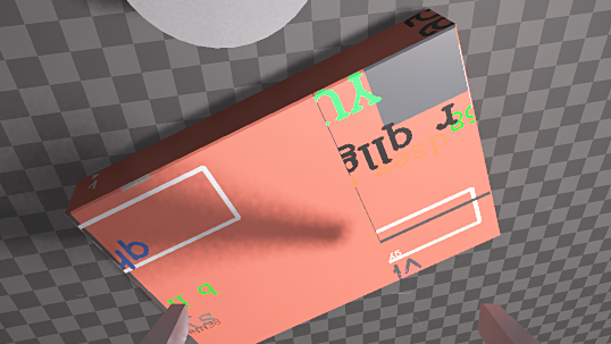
more remote of the spot at (593, 206) and the spot at (299, 220) = spot at (593, 206)
how much farther the spot at (95, 316) is than the spot at (319, 24) (m) = 0.06
the box at (302, 190) observed depth (m) = 0.18
the spot at (333, 166) camera range (m) = 0.17
camera range to the spot at (152, 50) (m) = 0.16
line length the spot at (319, 24) to the box at (302, 190) (m) = 0.06
camera range to the spot at (348, 100) (m) = 0.16
line length the spot at (299, 220) to the spot at (348, 100) (m) = 0.06
